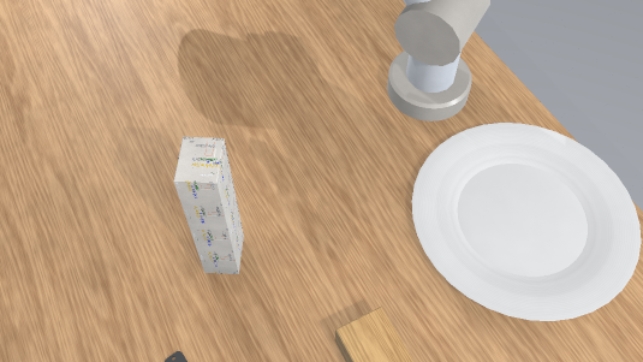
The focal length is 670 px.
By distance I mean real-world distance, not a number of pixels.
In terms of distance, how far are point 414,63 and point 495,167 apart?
0.166 meters

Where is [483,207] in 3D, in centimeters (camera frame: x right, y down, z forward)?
(19.5, 3.1, 82.0)

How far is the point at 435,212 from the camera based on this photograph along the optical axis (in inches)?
31.83

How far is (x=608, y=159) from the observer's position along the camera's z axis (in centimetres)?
193.5

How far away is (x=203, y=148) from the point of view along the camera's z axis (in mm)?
624

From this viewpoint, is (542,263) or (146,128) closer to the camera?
(542,263)

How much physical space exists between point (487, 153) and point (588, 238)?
0.505ft

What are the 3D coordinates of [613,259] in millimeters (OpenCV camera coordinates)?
(329, 87, 777)

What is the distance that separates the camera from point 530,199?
0.827 m

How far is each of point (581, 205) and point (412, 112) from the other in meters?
0.233

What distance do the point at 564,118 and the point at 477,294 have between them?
1.405 meters

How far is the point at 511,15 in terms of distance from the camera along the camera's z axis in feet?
7.323

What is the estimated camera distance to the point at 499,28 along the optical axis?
220.1 cm

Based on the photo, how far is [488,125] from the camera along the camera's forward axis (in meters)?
0.870

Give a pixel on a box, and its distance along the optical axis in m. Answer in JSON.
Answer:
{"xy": [210, 203], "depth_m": 0.638}

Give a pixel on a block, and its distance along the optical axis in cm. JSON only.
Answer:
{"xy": [377, 360], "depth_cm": 68.7}

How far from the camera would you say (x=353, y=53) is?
0.954m

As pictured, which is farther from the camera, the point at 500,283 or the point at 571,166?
the point at 571,166
